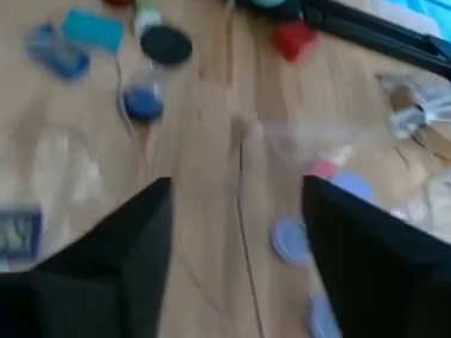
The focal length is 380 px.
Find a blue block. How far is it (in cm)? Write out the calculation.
Pixel: (94, 30)
Edge pixels: (64, 22), (121, 37)
Span in pixels = sqrt((121 - 64)^2 + (37 - 22)^2) = 59 px
Real span: about 6.3 cm
Depth = focal length * real span / span in pixels = 380 * 6.3 / 59 = 40.6 cm
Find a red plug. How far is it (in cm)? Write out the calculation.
Pixel: (293, 37)
Edge pixels: (278, 26), (307, 51)
Span in pixels = sqrt((307 - 278)^2 + (51 - 26)^2) = 38 px
Real span: about 5.4 cm
Depth = focal length * real span / span in pixels = 380 * 5.4 / 38 = 54.0 cm
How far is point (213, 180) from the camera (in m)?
0.385
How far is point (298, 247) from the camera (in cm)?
35.9
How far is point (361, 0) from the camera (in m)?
0.717
